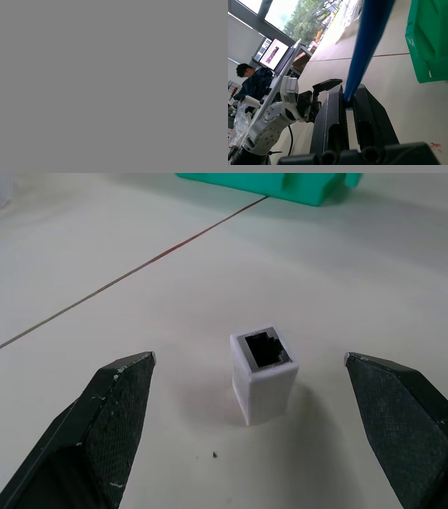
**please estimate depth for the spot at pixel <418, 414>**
2.5 inches

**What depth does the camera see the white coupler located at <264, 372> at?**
3.6 inches

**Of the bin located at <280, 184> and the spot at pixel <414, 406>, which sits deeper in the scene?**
the bin located at <280, 184>

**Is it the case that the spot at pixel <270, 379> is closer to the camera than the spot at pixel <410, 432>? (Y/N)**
N

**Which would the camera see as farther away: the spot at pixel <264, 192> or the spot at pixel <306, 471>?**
the spot at pixel <264, 192>

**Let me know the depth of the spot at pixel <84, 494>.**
2.4 inches

